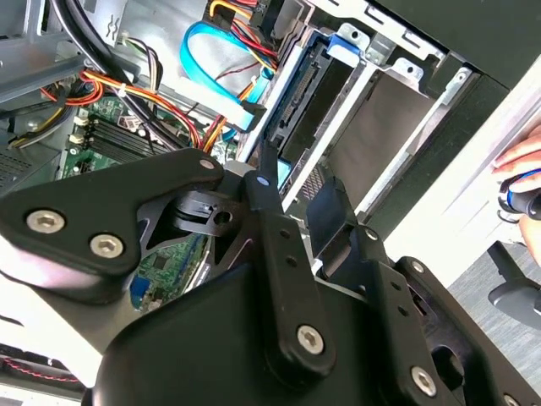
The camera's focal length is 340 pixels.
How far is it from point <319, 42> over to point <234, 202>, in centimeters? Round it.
Around 12 centimeters.
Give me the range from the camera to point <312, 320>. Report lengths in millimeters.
It's about 69 millimeters away.
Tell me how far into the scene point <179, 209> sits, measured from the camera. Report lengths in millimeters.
Point <179, 209> sits about 106 millimeters away.
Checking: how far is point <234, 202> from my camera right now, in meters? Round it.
Somewhere near 0.11 meters.
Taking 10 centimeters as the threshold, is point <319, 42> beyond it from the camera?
Yes
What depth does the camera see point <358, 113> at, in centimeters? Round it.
Close to 33 centimeters.
